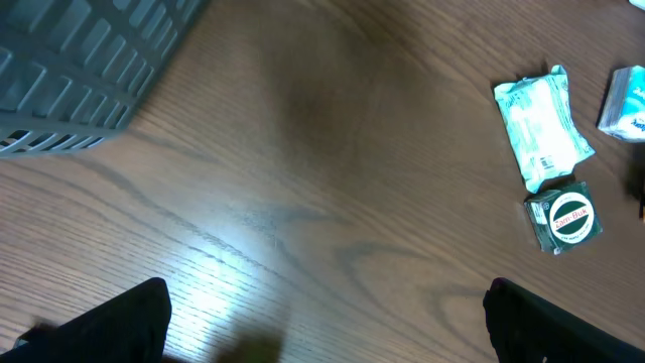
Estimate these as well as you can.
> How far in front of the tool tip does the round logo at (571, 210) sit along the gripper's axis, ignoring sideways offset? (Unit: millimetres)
235 millimeters
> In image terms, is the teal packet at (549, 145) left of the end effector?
no
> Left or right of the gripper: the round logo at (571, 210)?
right
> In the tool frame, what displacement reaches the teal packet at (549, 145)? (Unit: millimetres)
right: 236 millimeters, down: 43 millimeters, forward: 253 millimeters
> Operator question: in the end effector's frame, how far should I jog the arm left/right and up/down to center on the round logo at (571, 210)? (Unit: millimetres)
right: 270 millimeters, down: 112 millimeters
